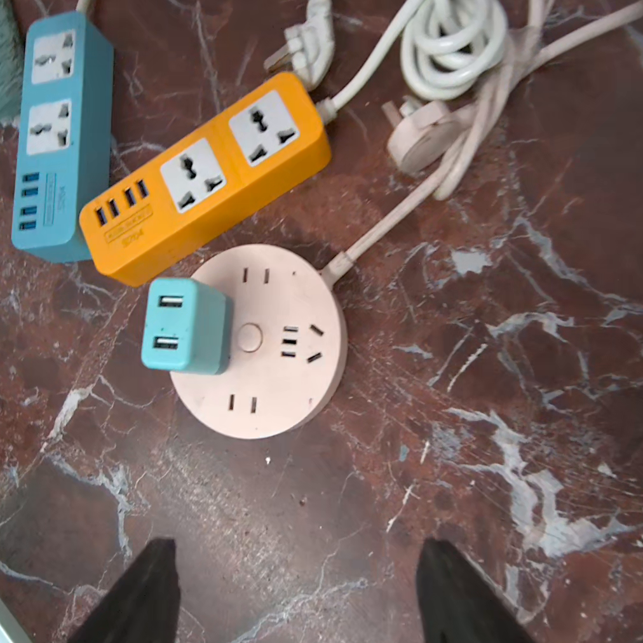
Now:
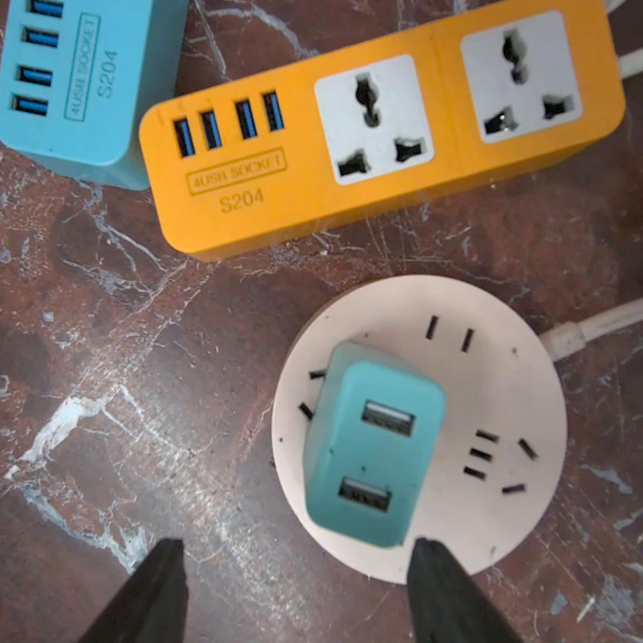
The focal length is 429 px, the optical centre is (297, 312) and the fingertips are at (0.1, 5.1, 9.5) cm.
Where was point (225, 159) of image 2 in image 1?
[122, 220]
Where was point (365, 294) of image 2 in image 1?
[204, 268]
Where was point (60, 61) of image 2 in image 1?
[40, 199]
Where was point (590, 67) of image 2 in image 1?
[298, 110]
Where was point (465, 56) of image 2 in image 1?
[232, 128]
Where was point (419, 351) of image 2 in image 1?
[240, 290]
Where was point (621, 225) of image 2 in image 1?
[375, 187]
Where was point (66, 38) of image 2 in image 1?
[41, 188]
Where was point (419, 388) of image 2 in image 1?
[185, 283]
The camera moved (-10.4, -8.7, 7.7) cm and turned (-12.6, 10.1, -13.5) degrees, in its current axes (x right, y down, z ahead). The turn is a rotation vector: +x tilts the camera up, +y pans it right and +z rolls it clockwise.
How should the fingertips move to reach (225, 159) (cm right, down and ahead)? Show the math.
Same point in image 1: (122, 220)
Lens distortion: small
Corrected for the turn = (122, 220) rotated by (12.6, -10.1, 13.5) degrees = (49, 43)
Parallax in x = 49 - 225 = -176 px
Pixels from centre = 49 - 297 = -248 px
Depth = (focal length * move right - pixels from centre * move ahead) / parallax = (429 * (-10.4) - (-248) * 7.7) / (-176) = (-4461.6 - (-1909.6)) / (-176) = -2552 / (-176) = 14.5 cm
Right of the camera ≈ -2.4 cm
Down from the camera ≈ -4.8 cm
From the fingertips = (right, down, depth) - fingertips = (-2.4, -4.8, 14.5) - (0.1, 5.1, 9.5) = (-2.5, -9.9, 5.0) cm
Between the fingers? no
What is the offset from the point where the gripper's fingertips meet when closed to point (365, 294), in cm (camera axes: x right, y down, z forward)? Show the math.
Same point in image 1: (204, 268)
Lens distortion: small
Corrected for the turn = (204, 268) rotated by (12.6, -10.1, 13.5) degrees = (140, 131)
Parallax in x = 140 - 365 = -225 px
Pixels from centre = 140 - 297 = -157 px
Depth = (focal length * move right - pixels from centre * move ahead) / parallax = (429 * (-10.4) - (-157) * 7.7) / (-225) = (-4461.6 - (-1208.9)) / (-225) = -3252.7 / (-225) = 14.5 cm
Right of the camera = (x - centre x) * depth / focal length = (365 - 297) * 14.5 / 429 = 2.3 cm
Down from the camera = (y - centre y) * depth / focal length = (294 - 312) * 14.5 / 429 = -0.6 cm
From the fingertips = (right, down, depth) - fingertips = (2.3, -0.6, 14.5) - (0.1, 5.1, 9.5) = (2.2, -5.7, 5.0) cm
Between the fingers? no
